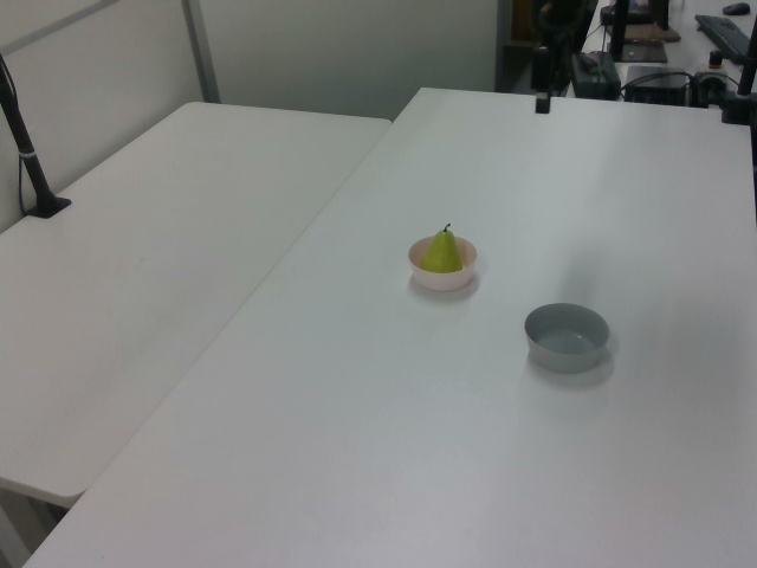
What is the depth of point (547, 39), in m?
1.03
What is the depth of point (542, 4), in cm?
100.5
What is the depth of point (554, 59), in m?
1.05
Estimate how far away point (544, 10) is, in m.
1.01
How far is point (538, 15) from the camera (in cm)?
101.9
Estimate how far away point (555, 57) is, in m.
1.04
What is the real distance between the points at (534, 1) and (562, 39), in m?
0.08
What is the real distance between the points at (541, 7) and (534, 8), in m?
0.01
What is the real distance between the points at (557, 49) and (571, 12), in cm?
5.6
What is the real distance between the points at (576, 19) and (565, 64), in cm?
10.6
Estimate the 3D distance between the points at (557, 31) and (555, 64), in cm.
5.3
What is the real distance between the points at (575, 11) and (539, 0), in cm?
5.2
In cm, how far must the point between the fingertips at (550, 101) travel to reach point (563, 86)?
4.5
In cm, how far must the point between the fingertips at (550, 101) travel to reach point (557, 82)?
4.5
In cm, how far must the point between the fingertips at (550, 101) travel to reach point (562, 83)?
4.6
